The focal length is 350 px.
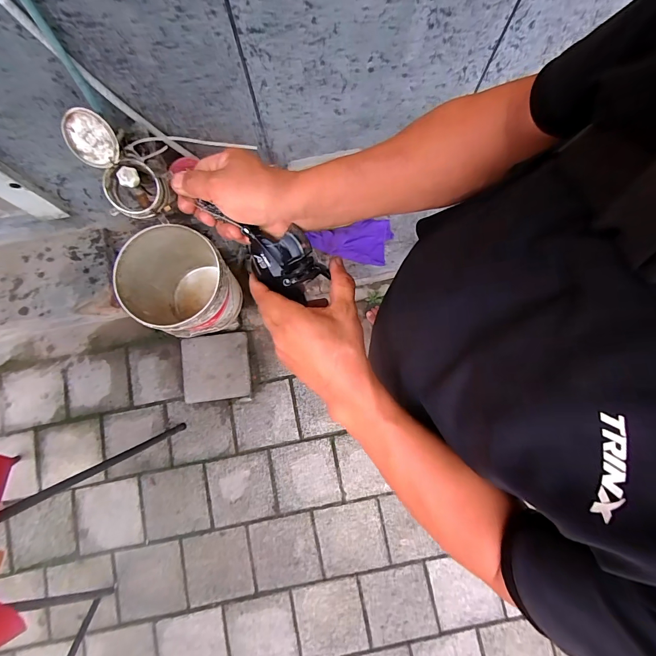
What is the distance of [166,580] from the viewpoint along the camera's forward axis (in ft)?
4.017

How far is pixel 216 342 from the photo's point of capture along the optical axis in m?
1.308

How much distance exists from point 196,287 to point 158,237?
319mm

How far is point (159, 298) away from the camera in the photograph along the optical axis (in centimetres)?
120.9

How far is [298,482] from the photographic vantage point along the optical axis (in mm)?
1288

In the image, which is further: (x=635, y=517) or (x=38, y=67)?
(x=38, y=67)

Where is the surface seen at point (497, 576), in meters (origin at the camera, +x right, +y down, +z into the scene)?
(0.142, 0.207, 0.289)

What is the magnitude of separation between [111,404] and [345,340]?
1.320 m

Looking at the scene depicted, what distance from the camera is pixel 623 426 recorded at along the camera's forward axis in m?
0.157

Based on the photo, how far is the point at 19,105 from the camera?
0.753 meters

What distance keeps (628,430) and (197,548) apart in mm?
1464

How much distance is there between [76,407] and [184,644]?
0.911 metres

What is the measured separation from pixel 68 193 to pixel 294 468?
1163 millimetres

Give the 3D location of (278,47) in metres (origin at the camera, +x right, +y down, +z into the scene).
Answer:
(-0.106, -0.601, 0.743)

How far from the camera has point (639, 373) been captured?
0.150 m

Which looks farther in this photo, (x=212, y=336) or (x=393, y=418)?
(x=212, y=336)

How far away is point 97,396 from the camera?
132.1cm

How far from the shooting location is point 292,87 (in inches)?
33.38

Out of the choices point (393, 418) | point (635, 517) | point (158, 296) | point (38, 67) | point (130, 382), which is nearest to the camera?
point (635, 517)

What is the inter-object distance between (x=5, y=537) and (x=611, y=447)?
179.3cm

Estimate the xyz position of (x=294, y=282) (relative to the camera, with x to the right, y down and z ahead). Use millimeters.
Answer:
(-34, -46, 348)

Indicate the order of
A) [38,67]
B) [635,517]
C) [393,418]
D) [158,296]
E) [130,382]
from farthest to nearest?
[130,382] > [158,296] > [38,67] > [393,418] > [635,517]

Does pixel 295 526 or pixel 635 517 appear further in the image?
pixel 295 526
